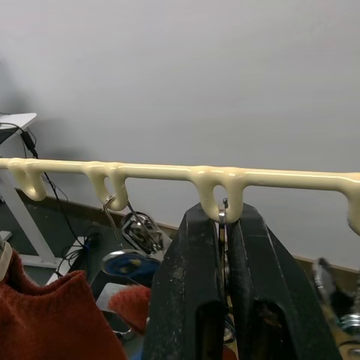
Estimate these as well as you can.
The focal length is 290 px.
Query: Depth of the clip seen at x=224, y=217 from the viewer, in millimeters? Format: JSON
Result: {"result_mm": 82}
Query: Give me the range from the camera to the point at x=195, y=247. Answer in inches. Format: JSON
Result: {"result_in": 2.8}
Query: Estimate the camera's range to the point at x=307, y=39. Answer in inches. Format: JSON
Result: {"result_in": 24.4}
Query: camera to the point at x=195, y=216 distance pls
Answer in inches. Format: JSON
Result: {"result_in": 3.3}
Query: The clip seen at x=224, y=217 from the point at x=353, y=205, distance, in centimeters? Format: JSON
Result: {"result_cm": 3.4}
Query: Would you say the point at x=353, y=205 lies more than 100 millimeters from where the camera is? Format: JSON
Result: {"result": false}
